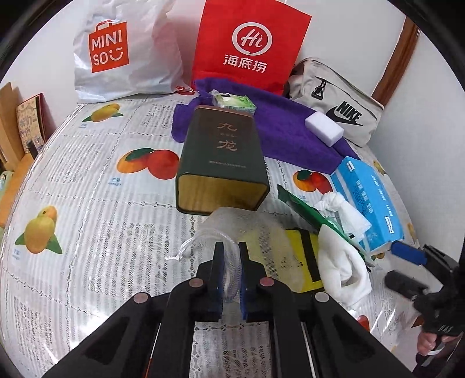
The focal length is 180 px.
Q1. How wide does the hand have to open to take the dark green tin?
A1. 76 millimeters

Q2. If I'm looking through this camera, how far away is the fruit-print tablecloth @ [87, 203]?
A2. 155 millimeters

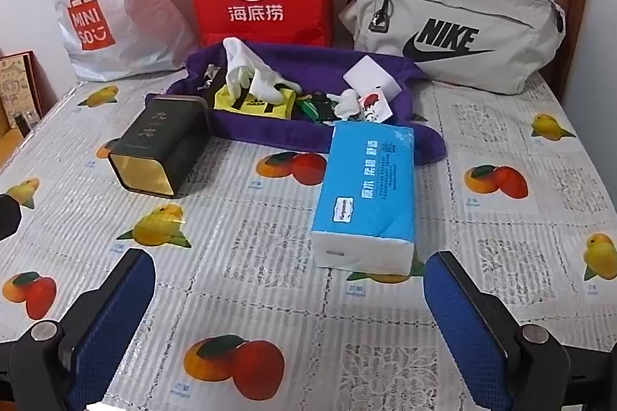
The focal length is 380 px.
Q3. How wide does the hand have to open to take the blue tissue pack?
A3. 86 millimeters

Q4. If I'm looking through this camera, how far away is the purple cloth?
A4. 462 millimeters

